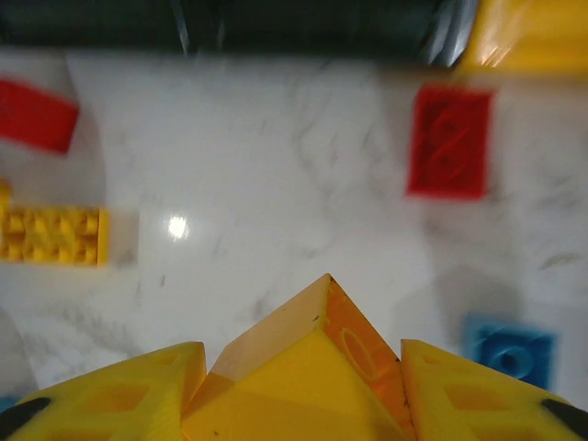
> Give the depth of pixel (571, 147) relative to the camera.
From the viewpoint of this photo, pixel (571, 147) is 16.8 centimeters away.
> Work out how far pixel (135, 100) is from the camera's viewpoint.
The depth of pixel (135, 100) is 21.0 centimeters.
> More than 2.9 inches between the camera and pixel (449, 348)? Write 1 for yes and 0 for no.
1
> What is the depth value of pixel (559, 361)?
The z-distance from the camera to pixel (559, 361) is 16.6 centimeters.
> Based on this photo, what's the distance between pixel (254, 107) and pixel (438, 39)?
The distance of pixel (254, 107) from pixel (438, 39) is about 9.6 centimeters.
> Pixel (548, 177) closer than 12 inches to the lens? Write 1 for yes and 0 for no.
1
